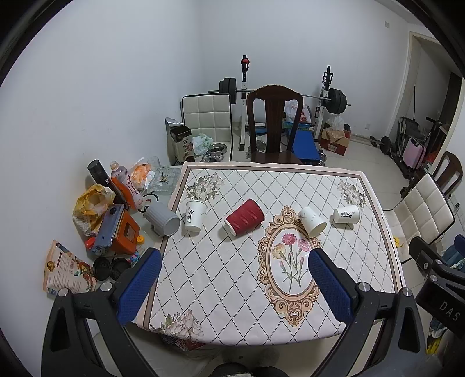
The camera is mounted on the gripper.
Would panning the wrist camera slightly left bring the white cup near (314, 224) nearer the image centre?
no
The white cup near (314, 224) would vanish from the frame earliest under a pan in which direction, left or right?
left
